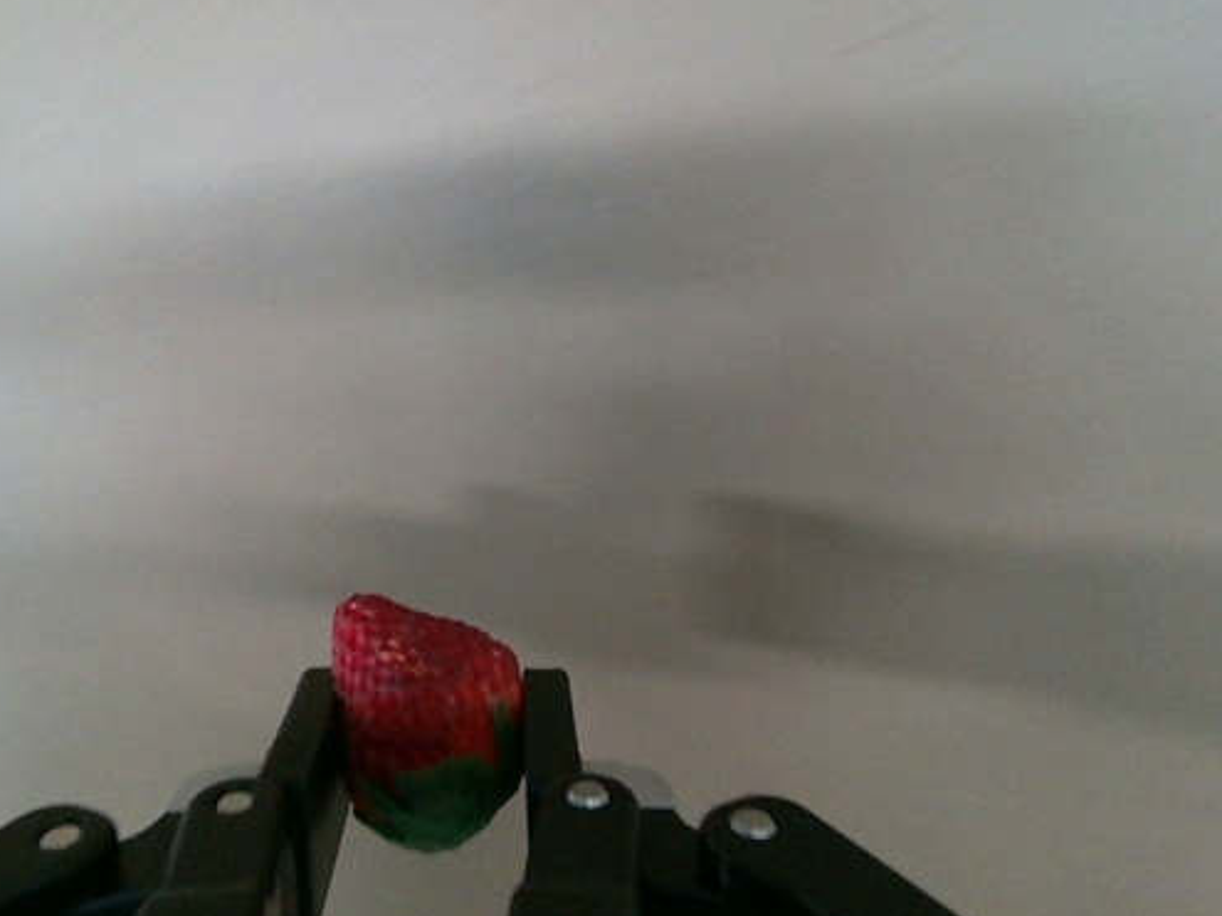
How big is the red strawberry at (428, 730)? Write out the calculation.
Actual size ≈ 3.5 cm
Edges: (428, 613), (428, 853)
Apparent size = 853 - 613 = 240 px
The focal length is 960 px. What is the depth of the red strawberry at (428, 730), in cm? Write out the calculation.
Distance from the camera = focal length × actual size / apparent size = 960 × 3.5 / 240 = 14.0 cm
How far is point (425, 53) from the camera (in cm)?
20.8
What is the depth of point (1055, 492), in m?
0.173
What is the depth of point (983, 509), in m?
0.180
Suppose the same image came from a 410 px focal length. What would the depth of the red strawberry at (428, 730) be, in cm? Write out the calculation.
Distance from the camera = focal length × actual size / apparent size = 410 × 3.5 / 240 = 6.0 cm
